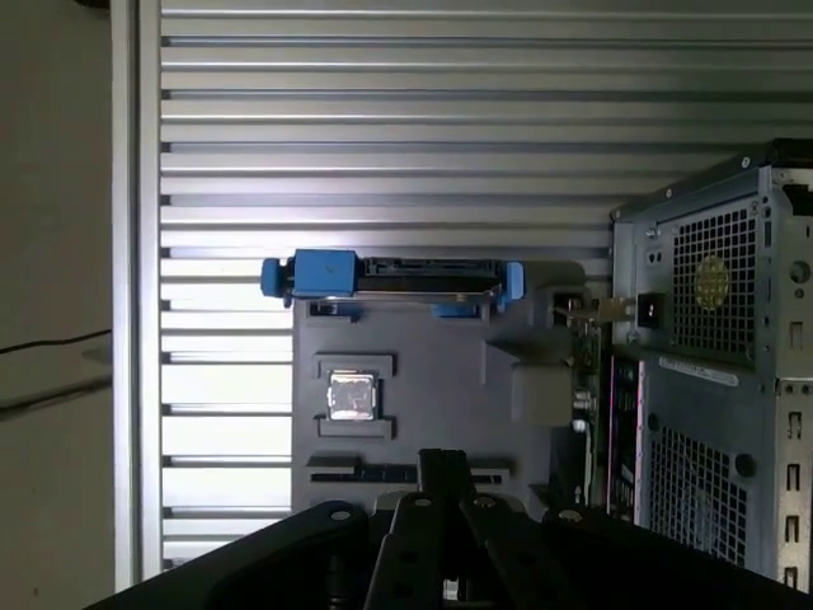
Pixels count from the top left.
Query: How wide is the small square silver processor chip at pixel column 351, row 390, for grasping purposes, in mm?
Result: 34 millimeters.
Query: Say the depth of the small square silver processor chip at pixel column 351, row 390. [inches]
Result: 14.1 inches.
